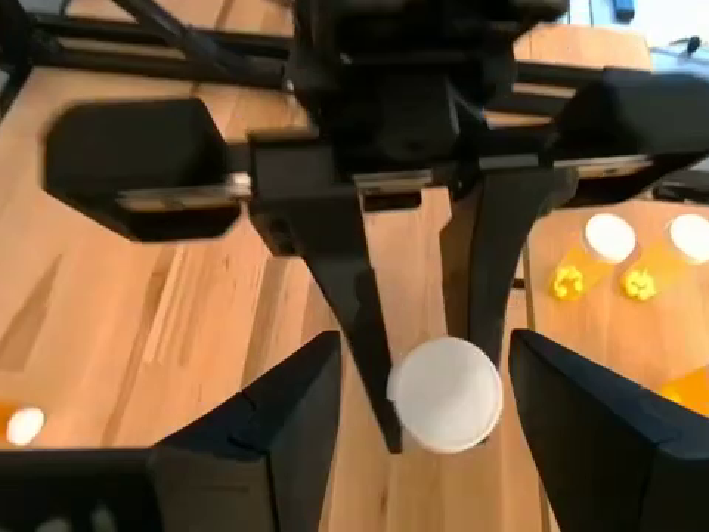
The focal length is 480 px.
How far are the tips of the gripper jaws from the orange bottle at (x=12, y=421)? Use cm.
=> 39.6
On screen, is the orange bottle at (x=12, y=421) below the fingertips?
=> yes
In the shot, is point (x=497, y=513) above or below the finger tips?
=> below
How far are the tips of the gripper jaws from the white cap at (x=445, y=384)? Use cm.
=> 1.7
